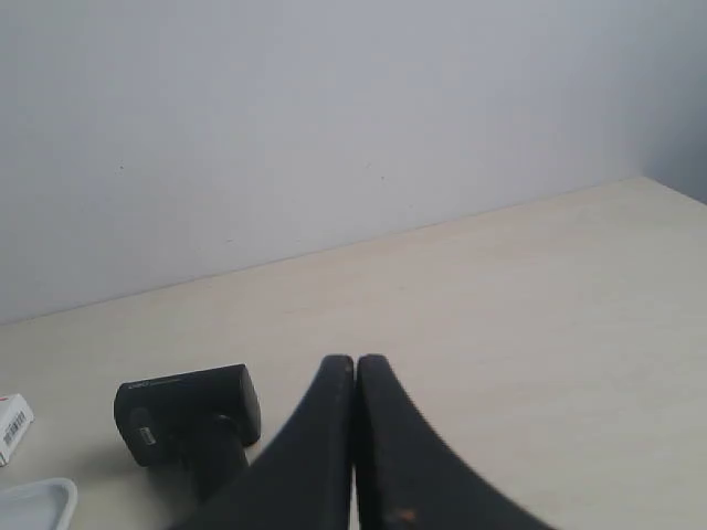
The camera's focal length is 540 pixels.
**remaining gripper advance to the white tray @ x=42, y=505 in m? A rough figure will do.**
0.21 m

**Would a 0.55 m advance of the TCP along its approach vector fall short of the black barcode scanner?**
no

**I'm aiming for the black barcode scanner: left or right from here?**
left

**Is the white tray to your left, gripper-wise?**
yes

